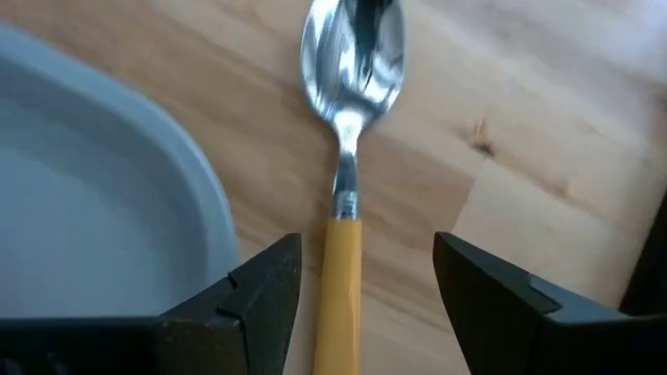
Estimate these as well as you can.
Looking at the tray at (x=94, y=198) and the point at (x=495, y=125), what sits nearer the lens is the tray at (x=94, y=198).
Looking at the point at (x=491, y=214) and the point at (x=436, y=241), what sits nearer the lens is the point at (x=436, y=241).
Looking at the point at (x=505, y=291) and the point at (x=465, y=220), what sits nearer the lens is the point at (x=505, y=291).
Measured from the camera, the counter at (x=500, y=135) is 0.15 m away.
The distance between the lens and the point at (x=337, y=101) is 0.13 m.
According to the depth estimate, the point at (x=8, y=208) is 0.13 m from the camera.
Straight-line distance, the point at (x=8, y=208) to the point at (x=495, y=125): 0.20 m.
